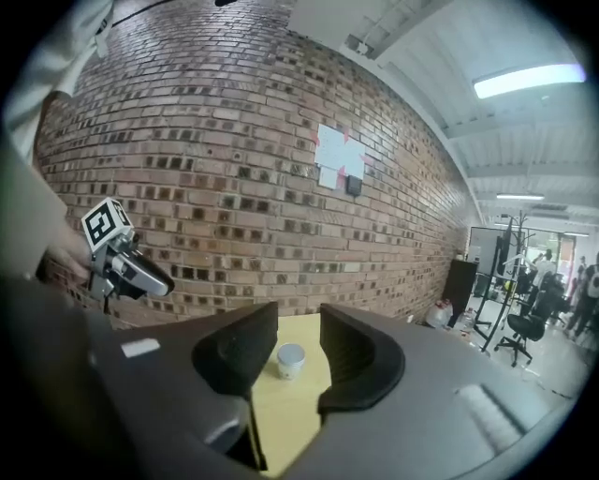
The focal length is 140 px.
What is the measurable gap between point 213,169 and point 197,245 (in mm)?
302

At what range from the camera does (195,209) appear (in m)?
0.47

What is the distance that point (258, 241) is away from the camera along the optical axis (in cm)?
56.7

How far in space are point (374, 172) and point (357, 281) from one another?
64.5 centimetres

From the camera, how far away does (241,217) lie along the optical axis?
53.3cm

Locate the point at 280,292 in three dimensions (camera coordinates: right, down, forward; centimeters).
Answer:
(-8.8, 27.1, 62.1)

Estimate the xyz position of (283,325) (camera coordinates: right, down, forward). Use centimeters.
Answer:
(-7.3, 40.9, 56.6)

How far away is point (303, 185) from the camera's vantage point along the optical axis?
0.60 m

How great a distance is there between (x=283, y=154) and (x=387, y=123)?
842mm

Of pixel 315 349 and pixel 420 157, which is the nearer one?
pixel 315 349

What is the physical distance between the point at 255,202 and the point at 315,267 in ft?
1.33

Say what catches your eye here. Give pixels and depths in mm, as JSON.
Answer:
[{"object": "cup", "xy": [290, 360], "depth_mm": 302}]

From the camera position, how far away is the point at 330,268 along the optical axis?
0.70 m

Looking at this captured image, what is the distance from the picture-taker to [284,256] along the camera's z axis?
0.61 metres

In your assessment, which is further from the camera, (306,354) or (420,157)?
(420,157)

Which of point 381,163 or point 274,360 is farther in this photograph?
point 381,163

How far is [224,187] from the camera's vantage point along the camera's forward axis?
497mm

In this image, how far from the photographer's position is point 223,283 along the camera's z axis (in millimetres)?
531
